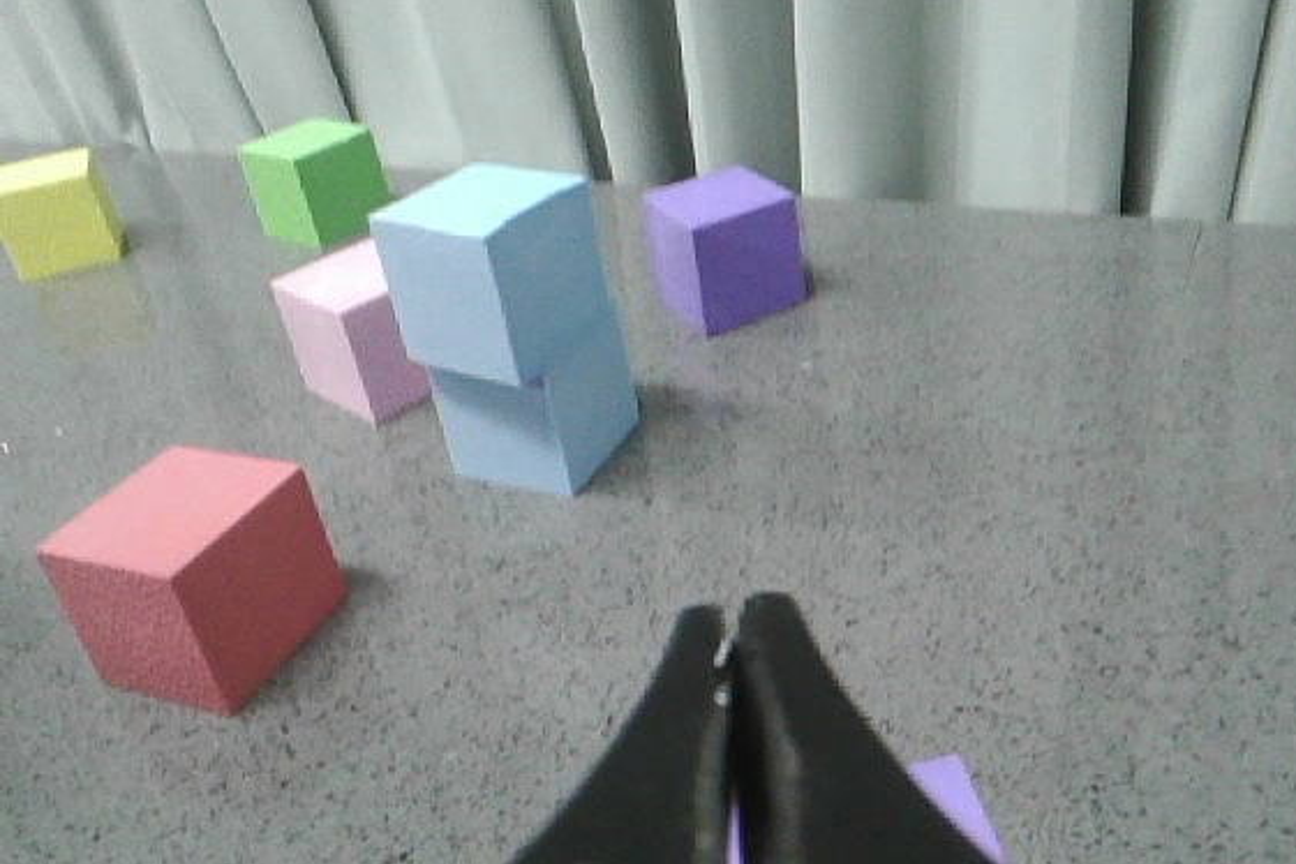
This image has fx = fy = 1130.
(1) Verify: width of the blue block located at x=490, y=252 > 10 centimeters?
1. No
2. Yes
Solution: 1
